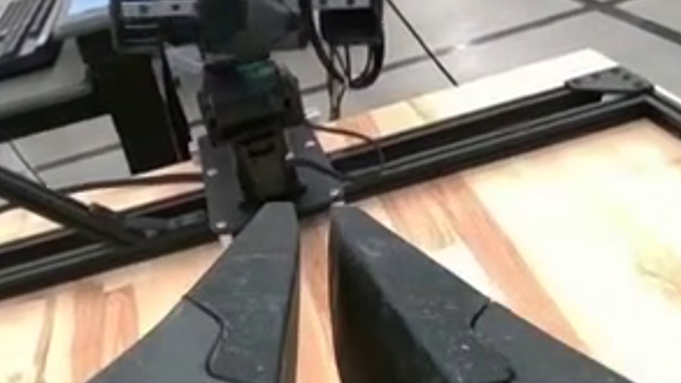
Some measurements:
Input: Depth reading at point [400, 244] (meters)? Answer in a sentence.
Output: The camera is 0.093 metres from point [400, 244].
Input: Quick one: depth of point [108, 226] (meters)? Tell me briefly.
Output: Somewhere near 0.692 metres.
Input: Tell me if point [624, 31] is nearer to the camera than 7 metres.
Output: yep
